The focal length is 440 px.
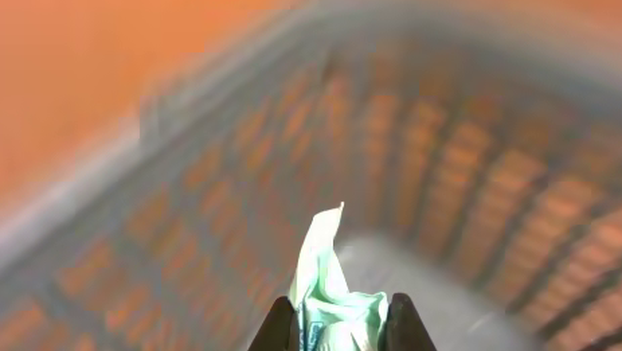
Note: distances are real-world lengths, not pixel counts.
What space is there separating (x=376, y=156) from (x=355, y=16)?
4.76 inches

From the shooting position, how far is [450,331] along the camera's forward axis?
37.4cm

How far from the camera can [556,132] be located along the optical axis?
240 millimetres

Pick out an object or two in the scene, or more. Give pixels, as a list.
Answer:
- crumpled pale-green packet (332, 269)

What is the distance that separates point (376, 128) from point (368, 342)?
26.5 cm

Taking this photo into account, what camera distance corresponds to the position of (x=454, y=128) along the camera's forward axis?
11.18 inches

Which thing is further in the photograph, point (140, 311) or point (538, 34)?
point (140, 311)

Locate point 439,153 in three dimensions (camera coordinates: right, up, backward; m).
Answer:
(0.092, 0.015, -0.306)

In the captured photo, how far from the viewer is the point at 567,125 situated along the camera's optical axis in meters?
0.233

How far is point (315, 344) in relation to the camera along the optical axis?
0.234ft

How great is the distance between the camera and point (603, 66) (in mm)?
209

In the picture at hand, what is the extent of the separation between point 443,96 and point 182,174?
6.50 inches

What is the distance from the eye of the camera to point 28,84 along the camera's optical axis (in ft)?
1.012

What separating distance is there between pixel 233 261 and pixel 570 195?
0.234 m

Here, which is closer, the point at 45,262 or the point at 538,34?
the point at 45,262

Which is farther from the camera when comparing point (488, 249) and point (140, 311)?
point (488, 249)

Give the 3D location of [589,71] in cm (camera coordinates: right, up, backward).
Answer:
(14.1, 5.3, -21.1)

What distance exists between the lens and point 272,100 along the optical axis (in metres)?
0.277
